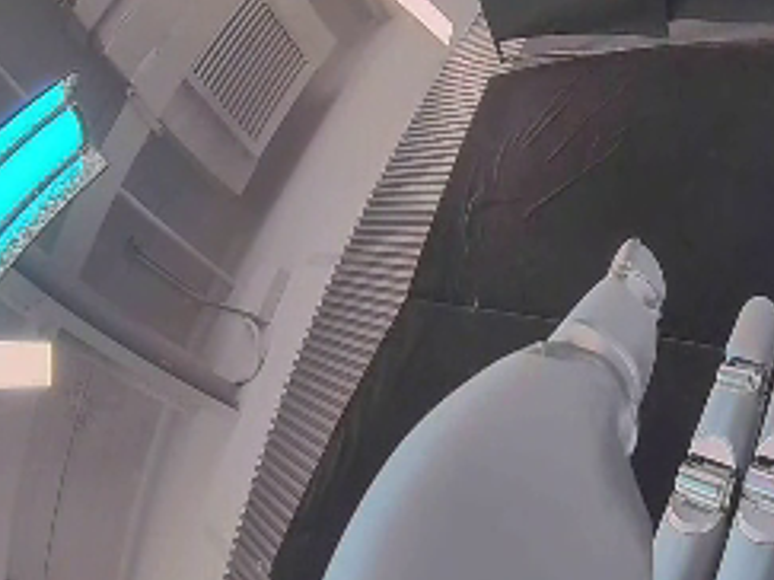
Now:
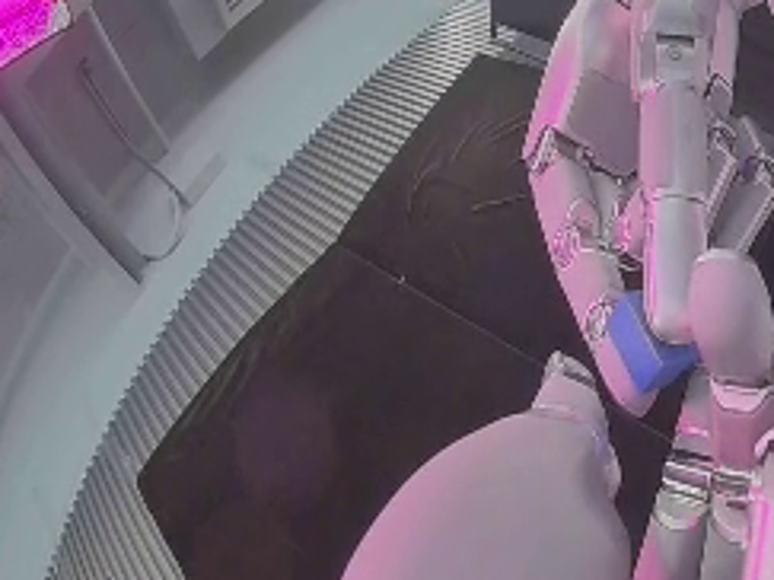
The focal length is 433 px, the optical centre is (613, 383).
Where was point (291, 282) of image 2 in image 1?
[374, 349]
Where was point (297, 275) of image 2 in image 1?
[378, 342]
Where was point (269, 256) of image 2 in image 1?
[349, 336]
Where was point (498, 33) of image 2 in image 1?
[504, 50]
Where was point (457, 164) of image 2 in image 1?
[501, 181]
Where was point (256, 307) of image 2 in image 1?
[348, 384]
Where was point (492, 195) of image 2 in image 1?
[541, 194]
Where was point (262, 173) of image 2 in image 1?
[323, 269]
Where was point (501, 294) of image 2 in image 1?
[574, 280]
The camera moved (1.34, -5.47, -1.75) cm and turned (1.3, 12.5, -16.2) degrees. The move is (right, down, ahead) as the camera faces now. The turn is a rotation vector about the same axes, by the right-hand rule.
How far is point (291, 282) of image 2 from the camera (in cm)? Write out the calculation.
Same point in image 1: (374, 349)
Lens distortion: too large to triangulate
Depth by eye ≈ 104.7 cm
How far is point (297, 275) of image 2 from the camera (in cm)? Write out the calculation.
Same point in image 1: (378, 342)
Lens distortion: too large to triangulate
Depth by eye ≈ 105.4 cm
